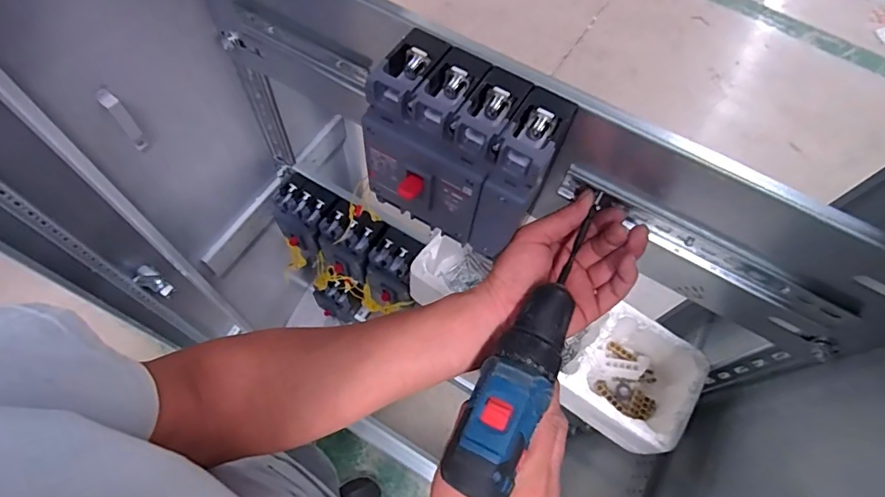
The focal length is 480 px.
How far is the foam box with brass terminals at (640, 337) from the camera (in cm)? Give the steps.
Endpoints: (566, 366), (678, 441)
Physical size ~ 16.0 cm
Size in the image = sqrt((678 - 566)**2 + (441 - 366)**2) = 135 px
Distance = focal length * physical size / size in the image = 480 * 16.0 / 135 = 56.9 cm
